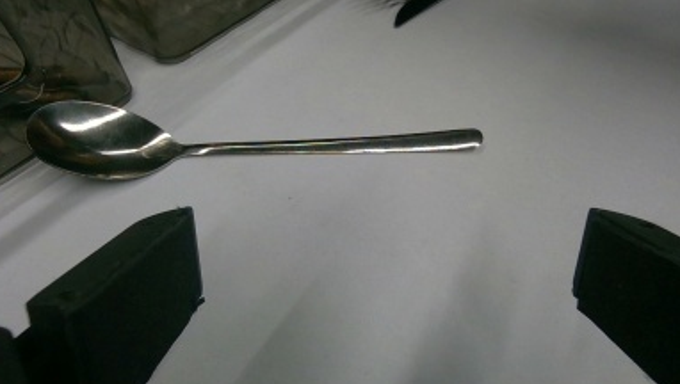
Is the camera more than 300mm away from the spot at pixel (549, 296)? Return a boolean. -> False
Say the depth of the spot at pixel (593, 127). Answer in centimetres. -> 19.4cm
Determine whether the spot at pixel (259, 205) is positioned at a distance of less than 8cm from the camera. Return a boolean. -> False
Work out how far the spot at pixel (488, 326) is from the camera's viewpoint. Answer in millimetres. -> 129mm
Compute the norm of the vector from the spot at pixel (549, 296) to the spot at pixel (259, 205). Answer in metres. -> 0.114m
